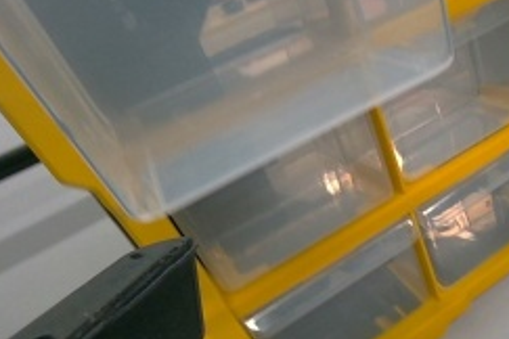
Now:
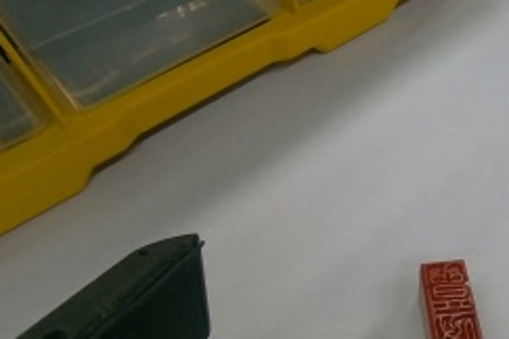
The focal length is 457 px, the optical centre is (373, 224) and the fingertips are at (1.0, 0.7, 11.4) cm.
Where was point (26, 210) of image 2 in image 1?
out of view
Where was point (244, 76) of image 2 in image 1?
out of view
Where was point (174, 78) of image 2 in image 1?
[491, 266]
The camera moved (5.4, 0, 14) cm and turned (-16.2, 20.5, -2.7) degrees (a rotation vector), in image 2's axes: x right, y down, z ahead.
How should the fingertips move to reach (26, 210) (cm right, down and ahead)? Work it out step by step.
Same point in image 1: out of view, so can't triangulate
Estimated depth ≈ 18.4 cm
Right of the camera ≈ -14.2 cm
Down from the camera ≈ -0.6 cm
Offset = (right, down, depth) − fingertips = (-14.2, -0.6, 18.4) − (1.0, 0.7, 11.4) = (-15.2, -1.3, 7.0) cm
Is that point where the fingertips would close? no
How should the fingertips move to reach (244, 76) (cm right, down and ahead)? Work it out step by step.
Same point in image 1: out of view, so can't triangulate
Estimated depth ≈ 22.8 cm
Right of the camera = (x − centre x) × depth / focal length = (244 − 373) × 22.8 / 457 = -6.4 cm
Down from the camera = (y − centre y) × depth / focal length = (76 − 224) × 22.8 / 457 = -7.4 cm
Offset = (right, down, depth) − fingertips = (-6.4, -7.4, 22.8) − (1.0, 0.7, 11.4) = (-7.4, -8.1, 11.4) cm
Is that point where the fingertips would close? no
